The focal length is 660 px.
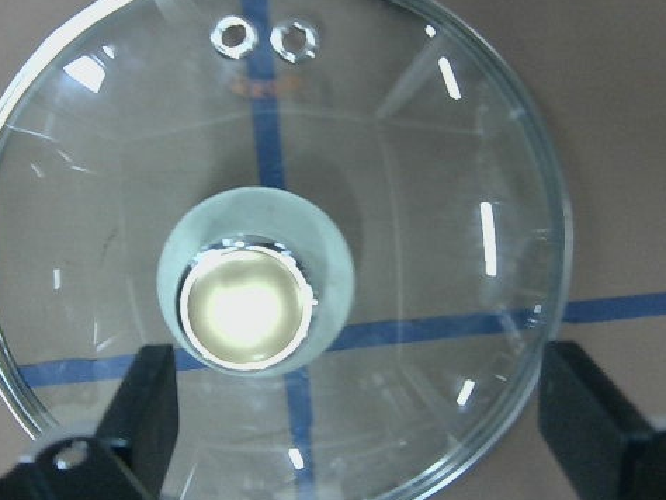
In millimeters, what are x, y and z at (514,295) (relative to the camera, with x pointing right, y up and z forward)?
(75, -19, 276)

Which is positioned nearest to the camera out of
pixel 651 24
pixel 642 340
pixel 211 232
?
pixel 211 232

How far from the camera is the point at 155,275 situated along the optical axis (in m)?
0.271

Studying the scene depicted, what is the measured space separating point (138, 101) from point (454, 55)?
0.125 meters

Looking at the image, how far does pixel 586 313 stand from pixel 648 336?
2.9cm

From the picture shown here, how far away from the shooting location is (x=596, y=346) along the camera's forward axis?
0.284m

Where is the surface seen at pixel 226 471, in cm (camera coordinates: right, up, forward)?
(-4.6, -9.6, 29.0)

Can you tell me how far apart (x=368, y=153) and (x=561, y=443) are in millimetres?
148

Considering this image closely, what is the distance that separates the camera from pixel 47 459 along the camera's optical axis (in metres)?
0.100

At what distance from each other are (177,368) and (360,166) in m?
0.115

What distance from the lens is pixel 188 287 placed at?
0.679ft

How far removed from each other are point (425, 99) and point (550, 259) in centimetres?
8.4

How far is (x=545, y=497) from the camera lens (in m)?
0.299

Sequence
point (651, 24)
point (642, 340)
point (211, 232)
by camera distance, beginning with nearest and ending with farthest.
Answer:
1. point (211, 232)
2. point (651, 24)
3. point (642, 340)

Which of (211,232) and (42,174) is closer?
(211,232)

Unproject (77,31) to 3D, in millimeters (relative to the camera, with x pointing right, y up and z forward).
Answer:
(-98, 84, 246)

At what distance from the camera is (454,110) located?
0.259 m

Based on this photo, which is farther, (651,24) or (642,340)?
(642,340)

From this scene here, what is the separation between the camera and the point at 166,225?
26.6cm

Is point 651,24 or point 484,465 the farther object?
point 484,465

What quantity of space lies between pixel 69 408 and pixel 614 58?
0.874 feet

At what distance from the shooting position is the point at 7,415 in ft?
0.925

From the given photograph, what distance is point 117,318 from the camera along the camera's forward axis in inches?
10.79
